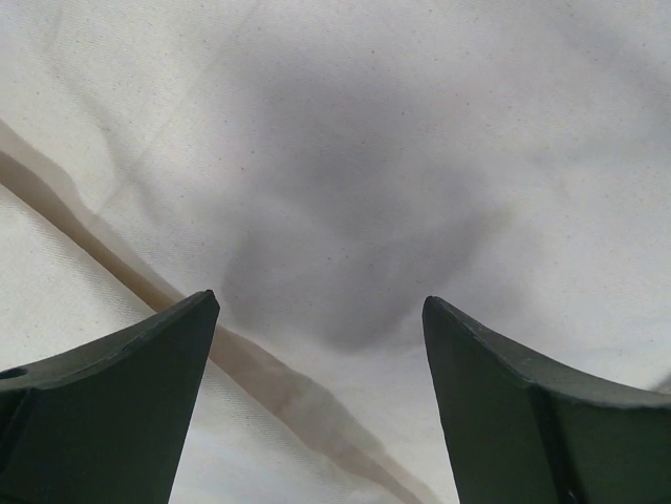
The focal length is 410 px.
The Euclidean distance from the gripper fingertips to the fabric located at (x=329, y=163) is 5.2 centimeters.
